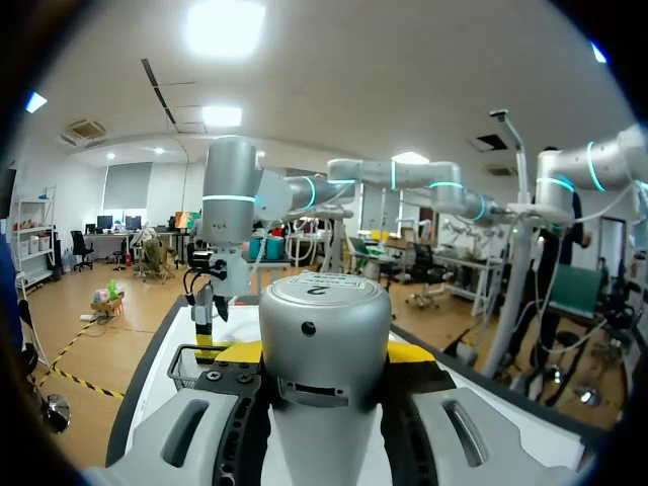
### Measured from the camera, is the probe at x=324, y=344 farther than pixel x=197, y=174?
Nope

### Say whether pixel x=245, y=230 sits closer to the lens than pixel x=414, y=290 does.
Yep

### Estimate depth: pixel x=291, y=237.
469.2cm

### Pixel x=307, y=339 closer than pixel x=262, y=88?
Yep

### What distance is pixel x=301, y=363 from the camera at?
6.7cm

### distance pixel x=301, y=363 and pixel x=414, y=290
401.9cm

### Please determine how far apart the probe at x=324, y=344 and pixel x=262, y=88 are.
282.1cm

